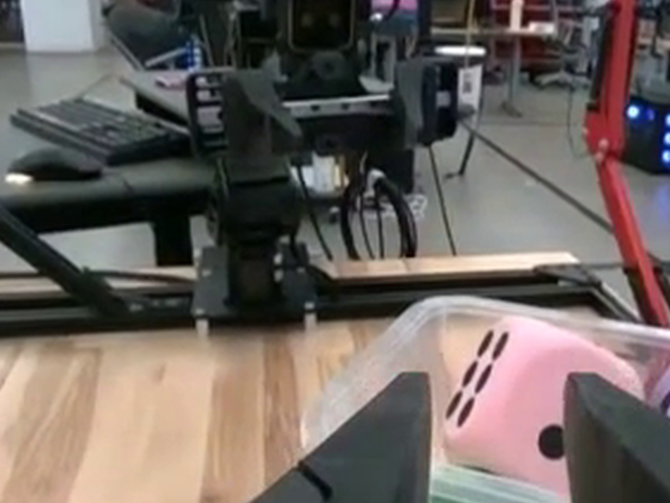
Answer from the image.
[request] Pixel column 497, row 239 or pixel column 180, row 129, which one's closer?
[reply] Pixel column 180, row 129
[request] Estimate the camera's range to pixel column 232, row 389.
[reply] 0.681 metres
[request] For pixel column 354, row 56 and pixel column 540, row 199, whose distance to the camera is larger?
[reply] Pixel column 540, row 199
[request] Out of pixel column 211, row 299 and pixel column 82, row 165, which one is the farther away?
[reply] Pixel column 82, row 165
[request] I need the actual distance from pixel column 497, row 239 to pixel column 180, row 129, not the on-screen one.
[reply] 2.381 metres
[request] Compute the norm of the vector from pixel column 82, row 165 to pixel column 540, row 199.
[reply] 3.268 metres
